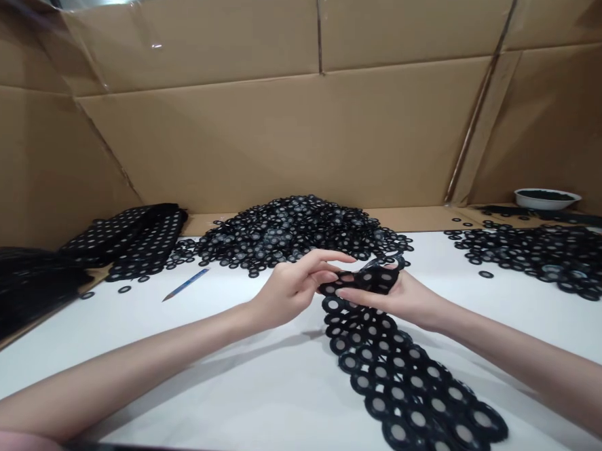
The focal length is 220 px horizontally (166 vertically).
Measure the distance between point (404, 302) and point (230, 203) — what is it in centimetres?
61.0

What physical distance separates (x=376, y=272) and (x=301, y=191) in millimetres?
475

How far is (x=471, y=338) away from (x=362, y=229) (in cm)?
31.6

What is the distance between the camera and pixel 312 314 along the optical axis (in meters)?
0.302

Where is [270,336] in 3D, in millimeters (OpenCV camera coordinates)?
(-39, 183, 275)

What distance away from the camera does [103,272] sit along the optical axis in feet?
1.412

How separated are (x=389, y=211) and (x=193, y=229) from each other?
0.571m

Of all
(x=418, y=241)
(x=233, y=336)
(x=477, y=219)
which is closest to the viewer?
(x=233, y=336)

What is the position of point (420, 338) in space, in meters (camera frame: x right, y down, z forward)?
(0.141, 0.177, 0.261)

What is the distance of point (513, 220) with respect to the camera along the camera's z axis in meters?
0.519

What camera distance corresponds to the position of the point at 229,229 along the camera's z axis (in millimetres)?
521

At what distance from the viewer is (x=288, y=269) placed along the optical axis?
0.219m

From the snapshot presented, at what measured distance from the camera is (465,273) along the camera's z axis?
370 millimetres

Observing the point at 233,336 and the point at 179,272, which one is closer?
the point at 233,336

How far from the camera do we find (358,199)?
65.9 cm

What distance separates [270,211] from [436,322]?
0.423 metres

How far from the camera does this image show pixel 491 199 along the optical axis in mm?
617

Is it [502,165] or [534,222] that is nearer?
[534,222]

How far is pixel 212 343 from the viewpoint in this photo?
8.11 inches

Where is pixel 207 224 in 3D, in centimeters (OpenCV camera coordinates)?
(-27.2, -0.3, 62.2)

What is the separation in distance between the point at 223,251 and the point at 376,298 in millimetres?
348

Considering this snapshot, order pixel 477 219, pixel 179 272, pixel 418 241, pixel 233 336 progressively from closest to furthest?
pixel 233 336
pixel 179 272
pixel 418 241
pixel 477 219
